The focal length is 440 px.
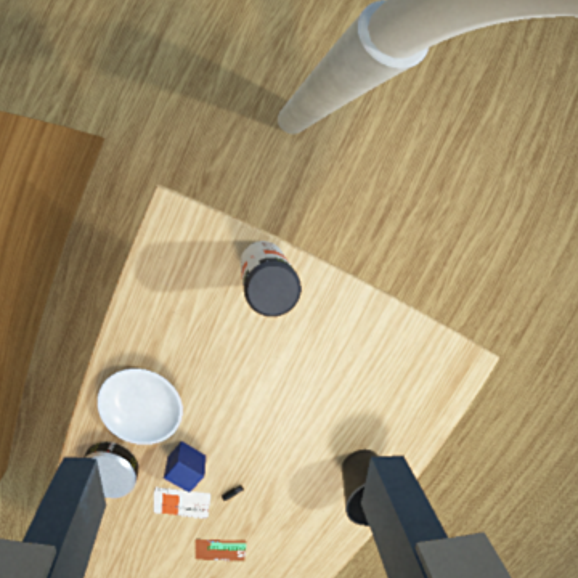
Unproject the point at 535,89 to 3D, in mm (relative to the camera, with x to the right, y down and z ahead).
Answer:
(919, -757, 1356)

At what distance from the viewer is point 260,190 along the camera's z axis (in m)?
1.34

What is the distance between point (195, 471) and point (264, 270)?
0.31m

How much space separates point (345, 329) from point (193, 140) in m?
0.94

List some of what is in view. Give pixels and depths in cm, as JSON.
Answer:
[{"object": "bowl", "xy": [140, 407], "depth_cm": 54.7}, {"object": "card", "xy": [182, 503], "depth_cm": 59.9}, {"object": "plug", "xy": [232, 493], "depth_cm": 59.1}, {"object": "block", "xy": [185, 468], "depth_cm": 52.5}, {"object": "can", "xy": [268, 280], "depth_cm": 39.3}]

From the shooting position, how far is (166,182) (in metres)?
1.29

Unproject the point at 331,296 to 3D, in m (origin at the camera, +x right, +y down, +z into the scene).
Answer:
(0.053, 0.009, 0.547)

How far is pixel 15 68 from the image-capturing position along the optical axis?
1.12 meters

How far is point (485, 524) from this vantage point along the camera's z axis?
186.4cm

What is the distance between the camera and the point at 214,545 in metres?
0.63

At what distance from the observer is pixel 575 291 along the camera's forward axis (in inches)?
62.30

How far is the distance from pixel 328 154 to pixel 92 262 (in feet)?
2.70

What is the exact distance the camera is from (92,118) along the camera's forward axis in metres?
1.21

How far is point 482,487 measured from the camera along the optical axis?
70.22 inches
